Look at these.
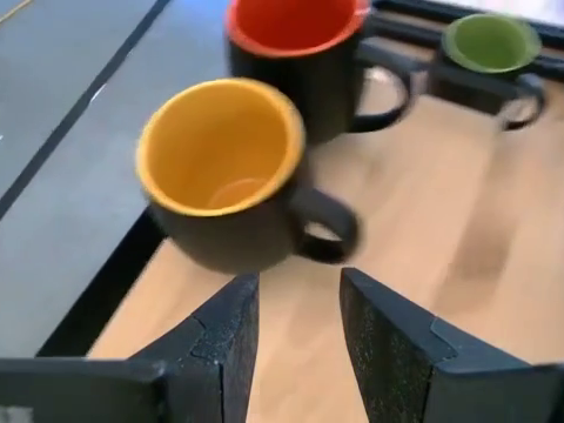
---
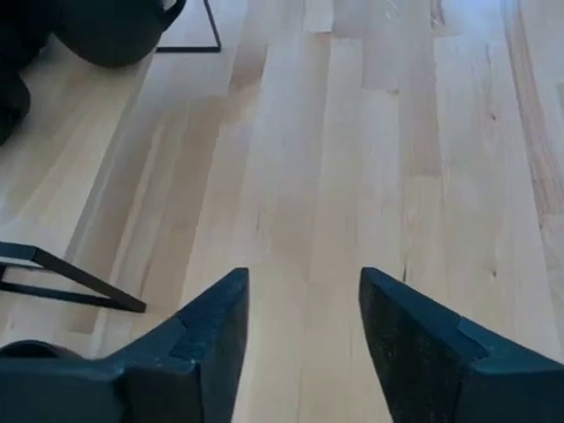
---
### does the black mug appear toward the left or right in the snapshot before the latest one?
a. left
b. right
b. right

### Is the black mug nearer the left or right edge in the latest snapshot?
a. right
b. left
b. left

